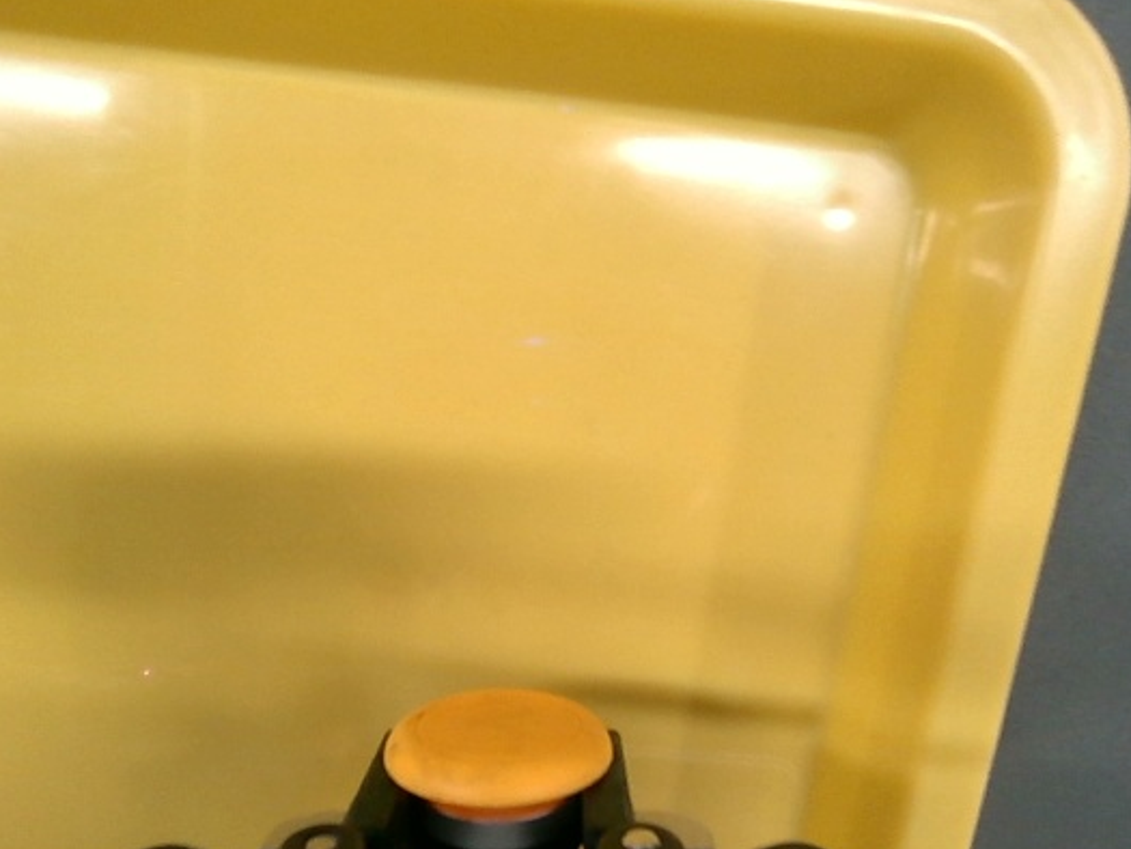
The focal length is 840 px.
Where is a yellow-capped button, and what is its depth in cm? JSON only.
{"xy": [494, 755], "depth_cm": 13.6}
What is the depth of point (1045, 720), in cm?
19.5
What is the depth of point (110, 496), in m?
0.18
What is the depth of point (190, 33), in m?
0.16
